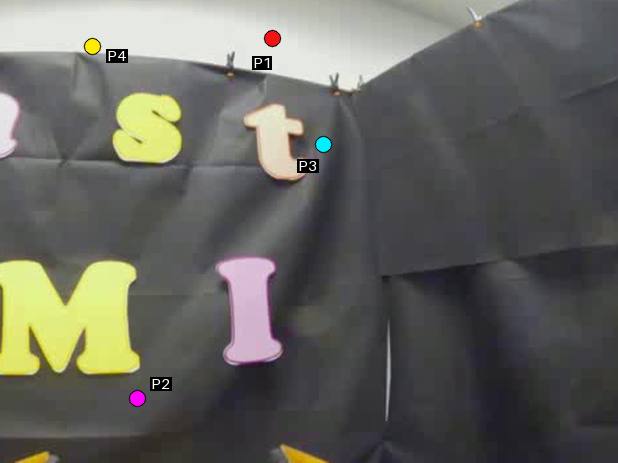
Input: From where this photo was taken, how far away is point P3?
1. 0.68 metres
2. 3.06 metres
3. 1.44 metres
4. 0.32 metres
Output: 3
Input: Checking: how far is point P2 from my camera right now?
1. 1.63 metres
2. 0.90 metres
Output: 2
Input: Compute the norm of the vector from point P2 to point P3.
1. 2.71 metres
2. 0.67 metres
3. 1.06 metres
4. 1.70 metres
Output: 3
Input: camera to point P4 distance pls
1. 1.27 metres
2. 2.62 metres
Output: 1
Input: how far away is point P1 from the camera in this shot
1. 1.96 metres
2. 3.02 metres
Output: 1
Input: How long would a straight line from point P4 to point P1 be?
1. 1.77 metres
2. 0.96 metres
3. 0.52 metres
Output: 2
